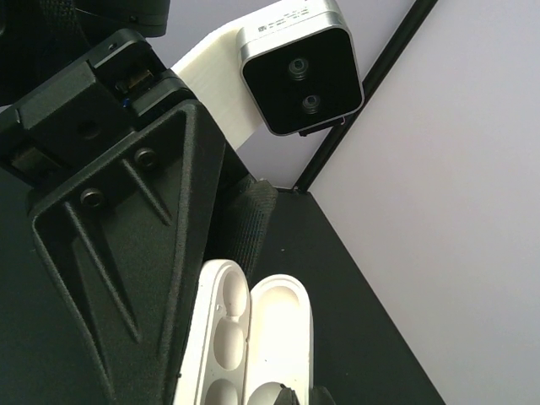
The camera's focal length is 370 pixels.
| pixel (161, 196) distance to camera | 11.6 cm |
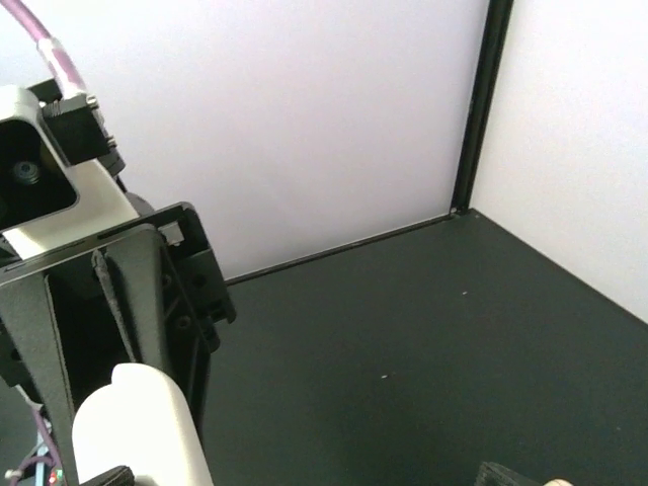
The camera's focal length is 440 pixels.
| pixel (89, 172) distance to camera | 16.9 cm |
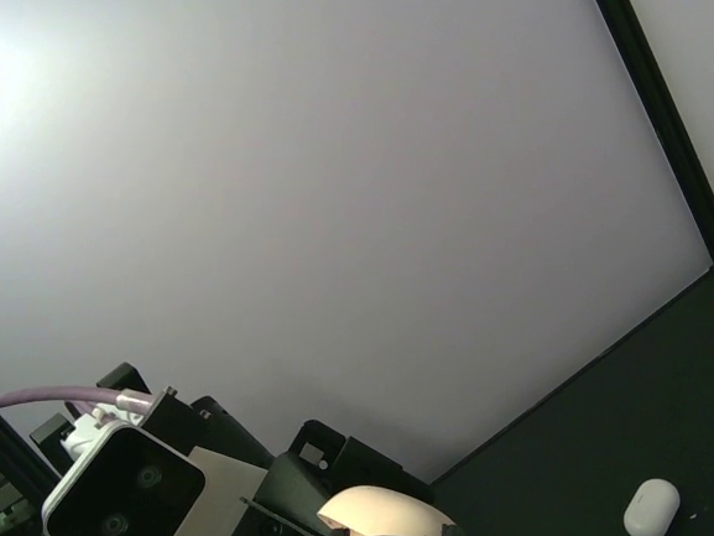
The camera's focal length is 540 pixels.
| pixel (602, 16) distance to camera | 75.7 cm |
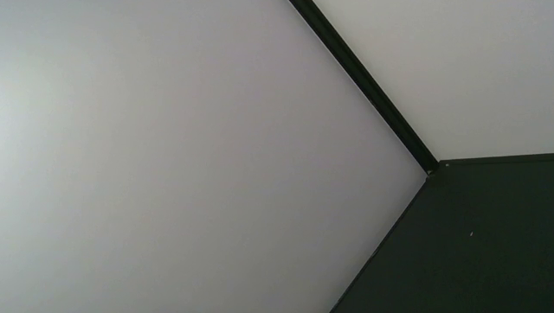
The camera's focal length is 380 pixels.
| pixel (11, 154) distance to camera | 60.5 cm |
